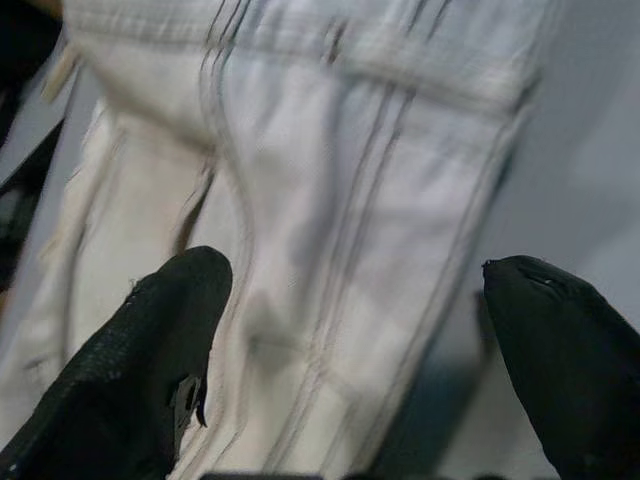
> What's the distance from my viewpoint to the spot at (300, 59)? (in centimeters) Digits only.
11.4
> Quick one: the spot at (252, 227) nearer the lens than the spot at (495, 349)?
no
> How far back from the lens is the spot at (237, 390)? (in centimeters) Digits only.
14.2
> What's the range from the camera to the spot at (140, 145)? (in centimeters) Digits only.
22.1
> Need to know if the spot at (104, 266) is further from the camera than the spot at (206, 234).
yes
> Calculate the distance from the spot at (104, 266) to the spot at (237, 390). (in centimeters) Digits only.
13.0
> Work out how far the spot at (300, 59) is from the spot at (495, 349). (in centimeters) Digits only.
9.6
